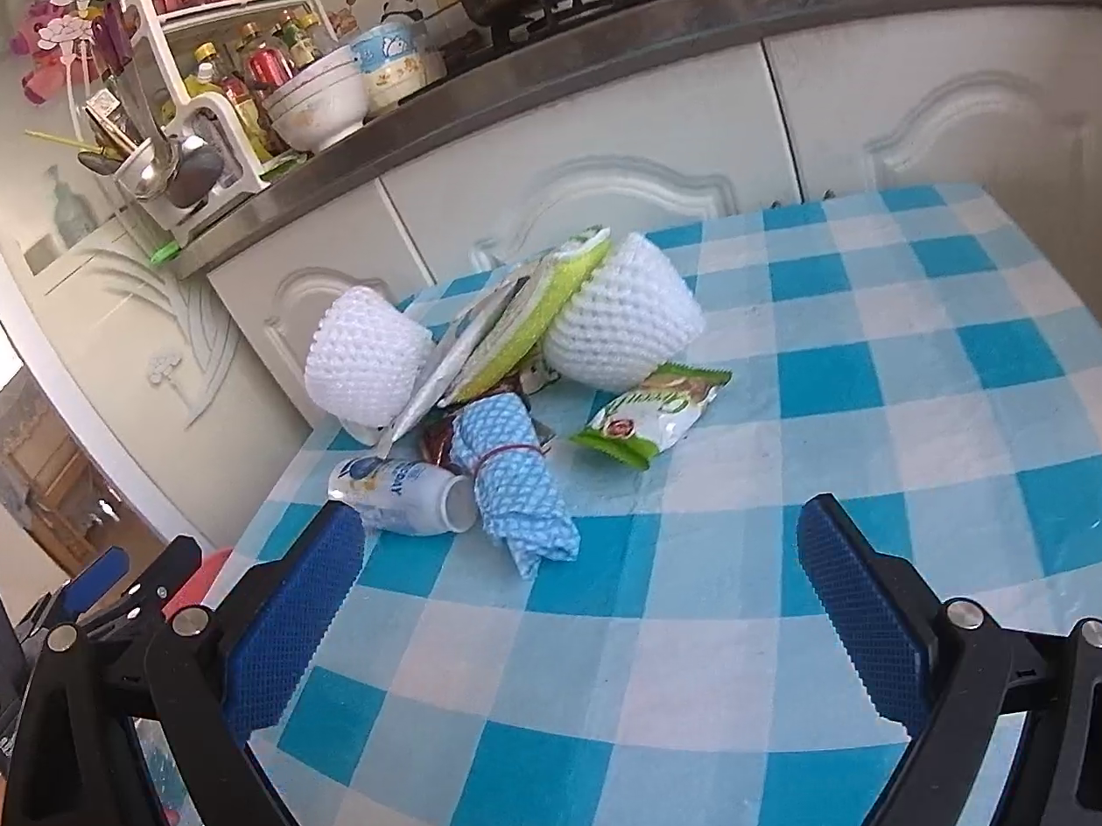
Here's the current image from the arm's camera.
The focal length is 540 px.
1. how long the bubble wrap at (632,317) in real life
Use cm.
~8.7 cm.
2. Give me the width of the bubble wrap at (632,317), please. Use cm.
~6.1 cm.
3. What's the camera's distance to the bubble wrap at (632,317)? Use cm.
~28.9 cm.
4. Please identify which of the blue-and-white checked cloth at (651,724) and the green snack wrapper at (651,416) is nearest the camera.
The blue-and-white checked cloth.
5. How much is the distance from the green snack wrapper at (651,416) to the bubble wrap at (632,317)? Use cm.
~5.5 cm.
